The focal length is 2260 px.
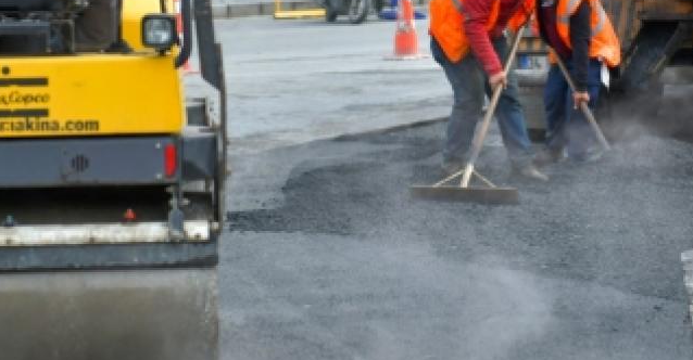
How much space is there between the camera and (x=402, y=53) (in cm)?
2088

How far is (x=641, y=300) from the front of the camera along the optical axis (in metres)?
9.06

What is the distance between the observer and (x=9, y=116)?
6.79 metres

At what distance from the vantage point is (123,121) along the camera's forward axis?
6.81 m

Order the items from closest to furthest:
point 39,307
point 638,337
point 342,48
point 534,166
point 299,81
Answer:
point 39,307
point 638,337
point 534,166
point 299,81
point 342,48

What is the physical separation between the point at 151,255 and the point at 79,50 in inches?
33.2

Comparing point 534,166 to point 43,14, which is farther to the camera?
point 534,166

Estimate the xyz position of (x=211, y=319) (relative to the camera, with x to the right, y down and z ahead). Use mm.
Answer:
(-412, 425, 6923)

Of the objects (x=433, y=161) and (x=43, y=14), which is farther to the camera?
(x=433, y=161)

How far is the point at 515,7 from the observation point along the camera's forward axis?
12618mm

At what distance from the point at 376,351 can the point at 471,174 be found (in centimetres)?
399

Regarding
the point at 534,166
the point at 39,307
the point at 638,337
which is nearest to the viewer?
the point at 39,307

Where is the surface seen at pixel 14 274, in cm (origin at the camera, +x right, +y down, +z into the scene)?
(-100, 29, 687)

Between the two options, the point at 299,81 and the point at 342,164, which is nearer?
the point at 342,164

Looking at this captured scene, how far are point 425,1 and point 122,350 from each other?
74.1 ft

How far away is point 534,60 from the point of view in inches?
575

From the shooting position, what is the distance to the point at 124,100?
6.82m

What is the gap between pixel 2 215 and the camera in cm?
702

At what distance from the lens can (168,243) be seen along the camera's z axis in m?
6.87

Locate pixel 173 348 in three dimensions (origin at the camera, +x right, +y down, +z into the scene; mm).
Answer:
(-527, 514, 6920)

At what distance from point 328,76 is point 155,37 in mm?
12482

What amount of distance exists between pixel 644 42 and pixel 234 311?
5977 millimetres

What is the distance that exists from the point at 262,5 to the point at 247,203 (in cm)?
1751
